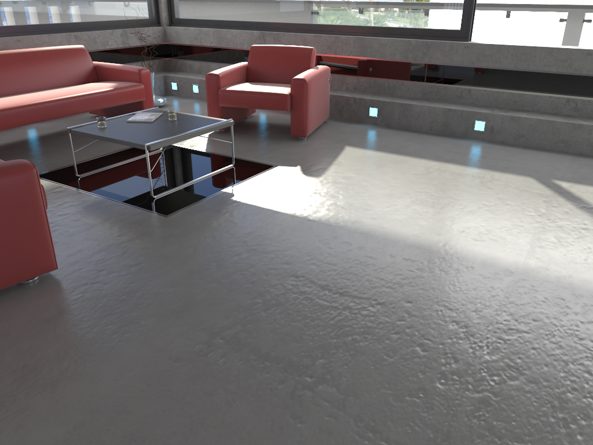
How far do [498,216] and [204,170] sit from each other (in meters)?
2.52

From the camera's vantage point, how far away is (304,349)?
2328mm

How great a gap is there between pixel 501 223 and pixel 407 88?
316 cm

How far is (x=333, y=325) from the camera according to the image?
98.2 inches

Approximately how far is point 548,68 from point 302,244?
379 centimetres

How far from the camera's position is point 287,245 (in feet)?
10.8

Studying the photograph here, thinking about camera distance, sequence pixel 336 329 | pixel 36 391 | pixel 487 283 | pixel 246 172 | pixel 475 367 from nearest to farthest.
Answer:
1. pixel 36 391
2. pixel 475 367
3. pixel 336 329
4. pixel 487 283
5. pixel 246 172

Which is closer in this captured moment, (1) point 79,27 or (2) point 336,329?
(2) point 336,329

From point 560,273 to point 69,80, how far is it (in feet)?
17.8

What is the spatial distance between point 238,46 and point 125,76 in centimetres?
203

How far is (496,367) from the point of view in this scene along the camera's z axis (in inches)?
87.6

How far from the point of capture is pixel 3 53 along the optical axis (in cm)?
538

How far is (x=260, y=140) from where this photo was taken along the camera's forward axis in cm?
558

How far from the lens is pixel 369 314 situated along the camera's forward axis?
258 centimetres

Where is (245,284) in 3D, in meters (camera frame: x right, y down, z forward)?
(-0.28, 0.34, 2.84)

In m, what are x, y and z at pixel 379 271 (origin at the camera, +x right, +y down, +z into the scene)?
(0.48, 0.28, 2.98)

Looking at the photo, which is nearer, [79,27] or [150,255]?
[150,255]

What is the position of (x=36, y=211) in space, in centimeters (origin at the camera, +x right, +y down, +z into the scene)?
(-137, -6, 271)

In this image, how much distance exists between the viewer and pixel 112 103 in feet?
18.1

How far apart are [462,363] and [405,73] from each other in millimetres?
4715

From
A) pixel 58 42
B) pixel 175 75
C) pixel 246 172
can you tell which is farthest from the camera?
pixel 175 75

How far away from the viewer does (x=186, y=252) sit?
3188mm

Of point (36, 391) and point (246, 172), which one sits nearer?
point (36, 391)
